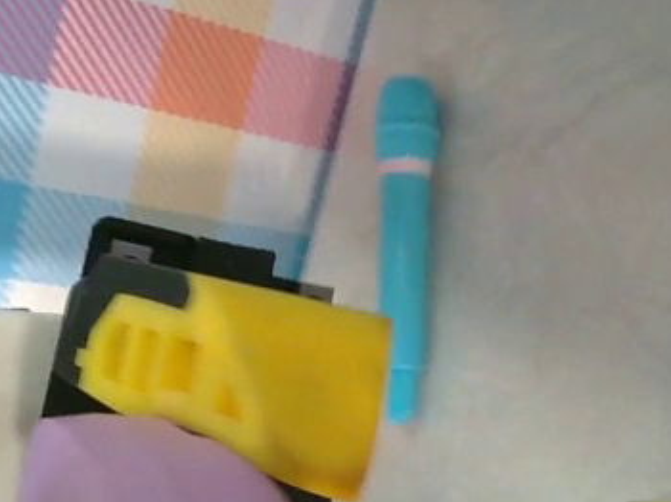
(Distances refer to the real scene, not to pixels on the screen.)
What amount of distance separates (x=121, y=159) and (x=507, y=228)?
369mm

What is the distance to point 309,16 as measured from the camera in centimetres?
70.4

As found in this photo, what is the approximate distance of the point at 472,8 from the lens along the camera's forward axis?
527mm

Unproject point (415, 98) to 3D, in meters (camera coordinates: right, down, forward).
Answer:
(0.054, -0.104, 0.518)

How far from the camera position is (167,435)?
94 mm

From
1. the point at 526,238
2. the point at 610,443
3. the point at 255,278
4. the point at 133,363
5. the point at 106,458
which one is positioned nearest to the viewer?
the point at 106,458

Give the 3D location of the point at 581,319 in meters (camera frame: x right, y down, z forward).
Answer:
(0.126, 0.035, 0.391)

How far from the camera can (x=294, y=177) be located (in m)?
0.739

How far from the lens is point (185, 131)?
68.4 centimetres

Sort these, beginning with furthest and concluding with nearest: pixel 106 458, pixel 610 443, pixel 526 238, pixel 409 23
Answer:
pixel 409 23 → pixel 526 238 → pixel 610 443 → pixel 106 458

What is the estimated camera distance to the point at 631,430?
0.352 m

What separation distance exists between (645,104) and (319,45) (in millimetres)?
398

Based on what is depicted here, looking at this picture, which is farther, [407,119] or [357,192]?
[357,192]

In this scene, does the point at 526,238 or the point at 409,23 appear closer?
the point at 526,238

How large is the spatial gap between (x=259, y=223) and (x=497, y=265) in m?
0.328

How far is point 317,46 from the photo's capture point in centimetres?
71.5

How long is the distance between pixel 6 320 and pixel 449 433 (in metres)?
0.350

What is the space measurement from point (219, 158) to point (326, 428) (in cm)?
62.3

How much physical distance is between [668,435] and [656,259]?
8.0 centimetres

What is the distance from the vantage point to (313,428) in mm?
99

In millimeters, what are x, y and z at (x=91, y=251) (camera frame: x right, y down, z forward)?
(-56, 0, 172)

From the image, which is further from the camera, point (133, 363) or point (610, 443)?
point (610, 443)

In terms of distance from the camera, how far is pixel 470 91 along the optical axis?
1.683 feet
